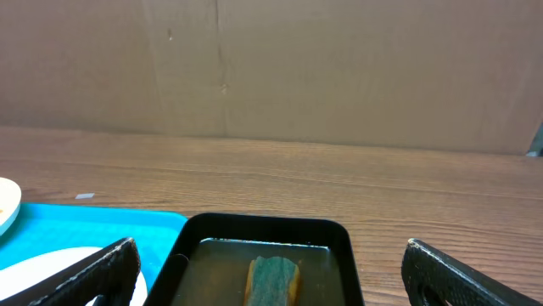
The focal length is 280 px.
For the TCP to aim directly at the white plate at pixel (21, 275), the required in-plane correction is 10 inches to the left and 6 inches down.
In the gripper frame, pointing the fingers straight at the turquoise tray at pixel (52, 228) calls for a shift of 11 inches to the left and 7 inches down.
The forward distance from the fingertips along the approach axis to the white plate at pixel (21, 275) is 5 inches.
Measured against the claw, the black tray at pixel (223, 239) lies left.
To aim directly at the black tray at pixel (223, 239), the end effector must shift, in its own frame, down.
